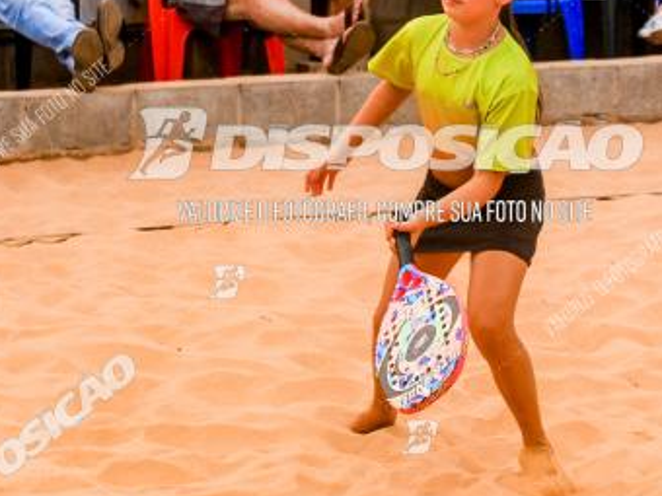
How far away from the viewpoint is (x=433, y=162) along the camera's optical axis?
19.9 feet

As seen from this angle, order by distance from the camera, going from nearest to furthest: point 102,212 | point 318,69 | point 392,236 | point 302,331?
point 392,236, point 302,331, point 102,212, point 318,69

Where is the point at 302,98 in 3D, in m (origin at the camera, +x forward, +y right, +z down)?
(9.92, -0.13, -0.71)

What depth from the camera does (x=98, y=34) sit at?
31.4 ft

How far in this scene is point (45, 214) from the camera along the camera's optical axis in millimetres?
8580

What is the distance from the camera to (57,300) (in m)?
7.55

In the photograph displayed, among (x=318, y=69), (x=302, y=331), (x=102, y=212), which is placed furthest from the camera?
(x=318, y=69)

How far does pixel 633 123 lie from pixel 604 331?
345 centimetres

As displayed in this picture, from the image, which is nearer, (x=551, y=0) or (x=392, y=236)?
(x=392, y=236)

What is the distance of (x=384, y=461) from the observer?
6.13 metres

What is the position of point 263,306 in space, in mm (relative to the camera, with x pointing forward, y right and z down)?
(7524, -239, 208)

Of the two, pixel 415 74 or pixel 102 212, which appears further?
pixel 102 212

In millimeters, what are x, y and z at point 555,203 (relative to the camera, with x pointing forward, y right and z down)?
(8922, 956, -190)

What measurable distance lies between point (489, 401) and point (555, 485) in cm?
86

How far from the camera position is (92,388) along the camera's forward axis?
6.67 m

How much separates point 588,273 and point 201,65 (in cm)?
348

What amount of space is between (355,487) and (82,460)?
804 mm

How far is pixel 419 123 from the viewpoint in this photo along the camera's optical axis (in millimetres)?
10360

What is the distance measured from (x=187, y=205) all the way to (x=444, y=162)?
9.70 ft

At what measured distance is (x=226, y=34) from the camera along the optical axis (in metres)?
10.5

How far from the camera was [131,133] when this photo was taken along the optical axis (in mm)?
9599

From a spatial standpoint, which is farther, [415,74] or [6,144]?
[6,144]

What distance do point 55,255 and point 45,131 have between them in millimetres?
1461
